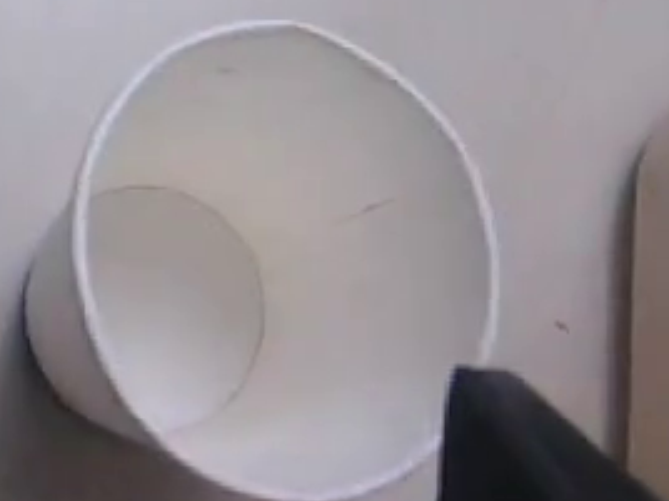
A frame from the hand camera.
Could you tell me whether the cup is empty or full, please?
The cup looks empty.
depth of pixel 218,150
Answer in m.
about 0.249 m
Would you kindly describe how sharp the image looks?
The image is rather soft and slightly blurry, with little fine detail.
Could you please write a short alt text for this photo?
A white paper cup seen from above on a pale surface, with a dark gripper tip at the lower right.
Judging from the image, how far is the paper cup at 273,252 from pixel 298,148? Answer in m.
about 0.036 m
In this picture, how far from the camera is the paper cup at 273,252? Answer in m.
about 0.267 m
